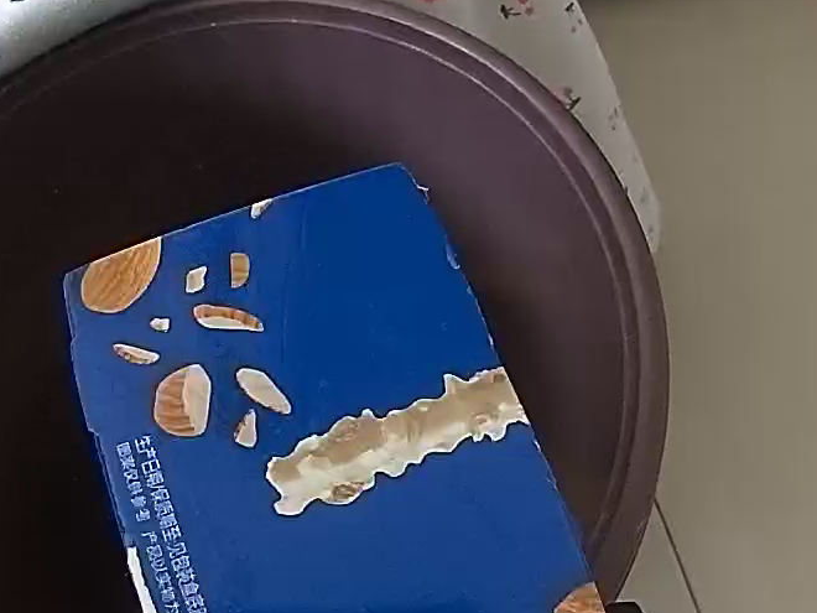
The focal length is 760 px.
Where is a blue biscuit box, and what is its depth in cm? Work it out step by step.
Pixel: (339, 443)
Endpoints: (134, 579), (530, 428)
Span in the image = √((530 - 134)² + (579 - 428)²) = 424 px
True span ≈ 5.7 cm
Distance = focal length · true span / span in the image = 760 · 5.7 / 424 = 10.2 cm
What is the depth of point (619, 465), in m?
0.167
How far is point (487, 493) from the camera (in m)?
0.101
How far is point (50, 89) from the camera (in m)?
0.219
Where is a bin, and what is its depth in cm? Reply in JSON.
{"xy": [636, 320], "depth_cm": 17.3}
